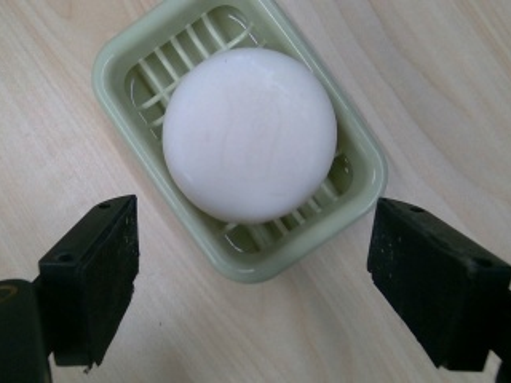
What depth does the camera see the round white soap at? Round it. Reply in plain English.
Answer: The round white soap is at a depth of 12 cm.
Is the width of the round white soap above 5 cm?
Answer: Yes.
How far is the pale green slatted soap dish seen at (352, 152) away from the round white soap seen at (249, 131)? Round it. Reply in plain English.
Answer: The segment joining the pale green slatted soap dish and the round white soap has a length of 5 cm.
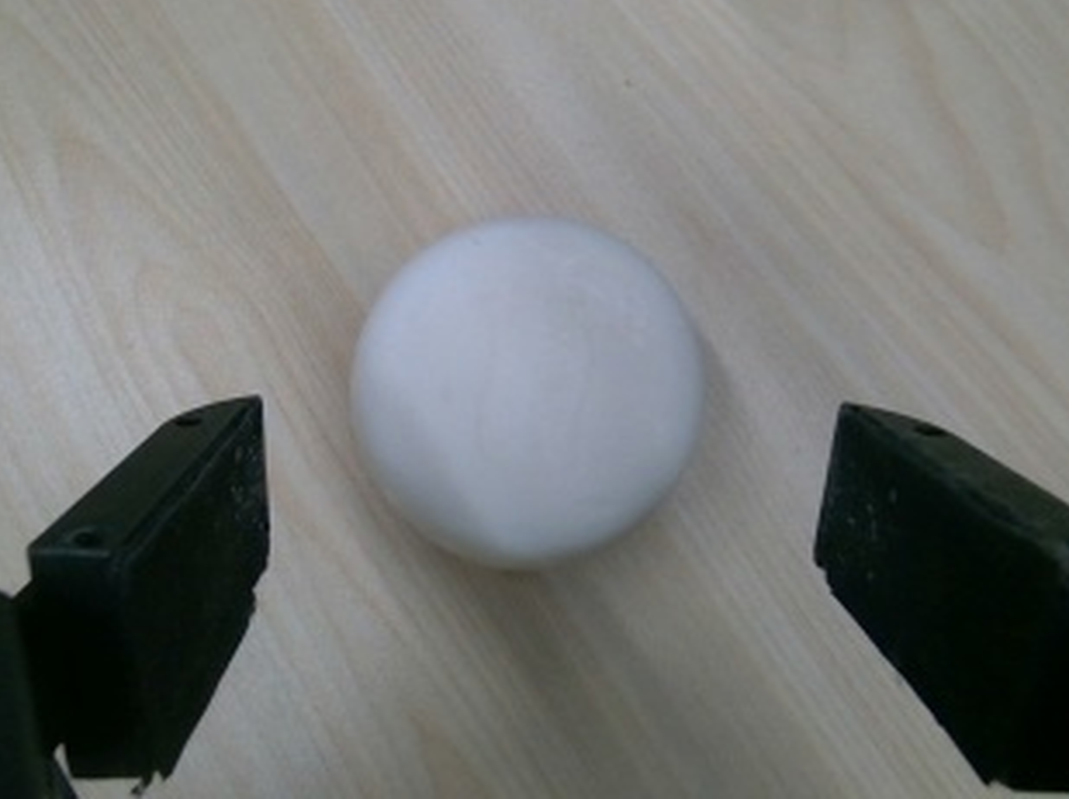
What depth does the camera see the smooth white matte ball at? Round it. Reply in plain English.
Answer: The smooth white matte ball is at a depth of 13 cm.
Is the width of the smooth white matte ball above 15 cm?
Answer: No.
